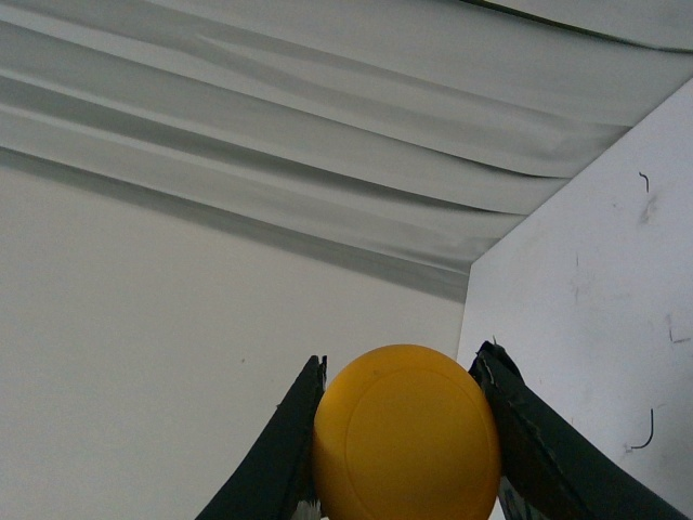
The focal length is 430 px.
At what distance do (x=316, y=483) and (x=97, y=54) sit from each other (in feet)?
2.053

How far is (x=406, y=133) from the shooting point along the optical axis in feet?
1.869

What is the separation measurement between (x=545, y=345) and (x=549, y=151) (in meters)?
0.262

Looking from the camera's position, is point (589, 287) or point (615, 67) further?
point (589, 287)

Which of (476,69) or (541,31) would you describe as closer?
(541,31)

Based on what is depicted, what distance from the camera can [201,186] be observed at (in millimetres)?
806

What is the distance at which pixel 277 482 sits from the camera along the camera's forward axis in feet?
0.230

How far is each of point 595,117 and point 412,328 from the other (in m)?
0.531

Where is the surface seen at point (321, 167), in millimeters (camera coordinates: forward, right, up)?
(669, -41, 152)

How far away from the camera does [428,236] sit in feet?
2.792

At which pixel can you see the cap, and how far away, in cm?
[406,434], 7.5 cm

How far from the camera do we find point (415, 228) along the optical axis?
0.825 m

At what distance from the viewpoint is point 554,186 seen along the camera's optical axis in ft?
2.109

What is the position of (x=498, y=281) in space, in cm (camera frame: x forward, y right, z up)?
(78.6, 27.5, -2.9)

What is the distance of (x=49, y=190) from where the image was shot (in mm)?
883

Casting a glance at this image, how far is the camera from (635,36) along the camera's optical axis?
1.289 feet

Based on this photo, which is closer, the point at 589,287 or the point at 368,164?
the point at 589,287

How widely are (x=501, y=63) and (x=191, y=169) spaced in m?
0.534
